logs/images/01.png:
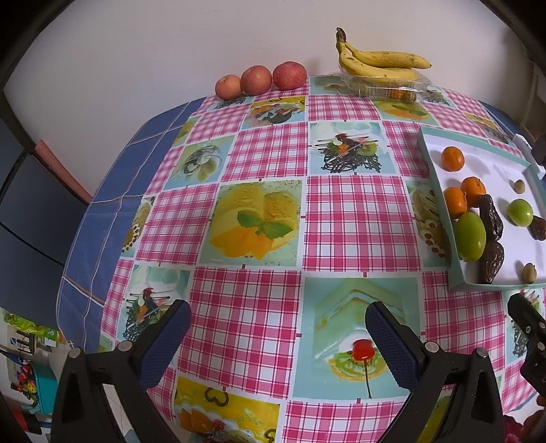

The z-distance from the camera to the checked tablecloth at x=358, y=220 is 21.0 cm.
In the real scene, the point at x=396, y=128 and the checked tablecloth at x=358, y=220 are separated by 19.1 cm, point to point.
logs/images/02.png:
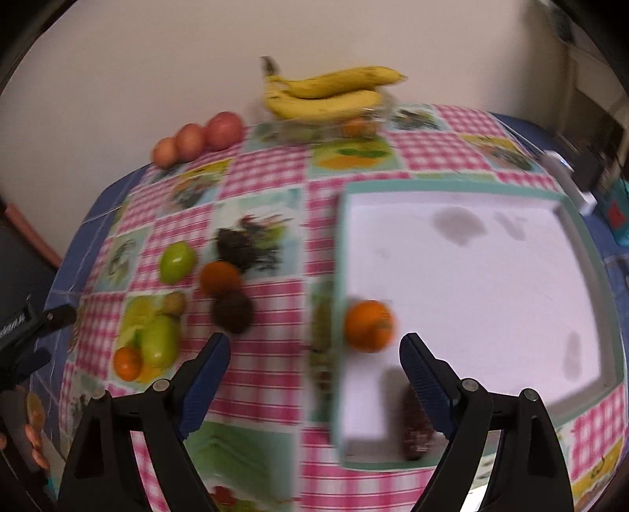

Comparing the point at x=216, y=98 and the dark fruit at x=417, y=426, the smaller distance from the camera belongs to the dark fruit at x=417, y=426.
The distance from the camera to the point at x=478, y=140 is 27.8 cm.
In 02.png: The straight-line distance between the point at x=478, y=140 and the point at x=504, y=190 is 16.6 cm.
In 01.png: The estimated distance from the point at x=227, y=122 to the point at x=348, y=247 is 32.9 cm.
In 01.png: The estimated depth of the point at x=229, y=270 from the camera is 21.8 cm.
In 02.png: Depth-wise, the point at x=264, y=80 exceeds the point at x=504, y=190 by 16.4 cm.
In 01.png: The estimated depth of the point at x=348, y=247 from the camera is 19.9 cm.
